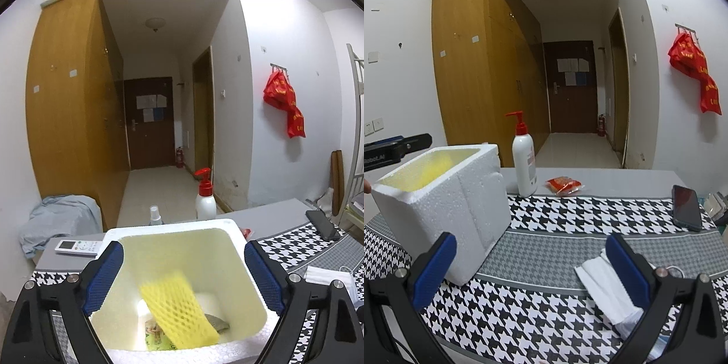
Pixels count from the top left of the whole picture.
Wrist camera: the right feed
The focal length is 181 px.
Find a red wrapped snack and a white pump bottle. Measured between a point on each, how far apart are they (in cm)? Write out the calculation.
Red wrapped snack: at (563, 185), depth ≈ 42.5 cm
White pump bottle: at (524, 164), depth ≈ 40.1 cm
Difference across the image ≈ 10.2 cm
Depth difference = 42.5 - 40.1 = 2.4 cm
Straight-line distance = √(difference across the image² + depth difference²) = √(10.2² + 2.4²) = 10.5 cm
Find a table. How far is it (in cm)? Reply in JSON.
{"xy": [559, 246], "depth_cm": 29.3}
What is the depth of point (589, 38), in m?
2.656
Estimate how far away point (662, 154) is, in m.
1.089
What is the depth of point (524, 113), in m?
2.153
